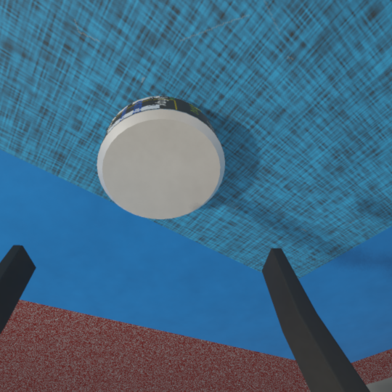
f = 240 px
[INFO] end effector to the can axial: 7.1 cm
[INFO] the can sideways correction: right: 0.3 cm
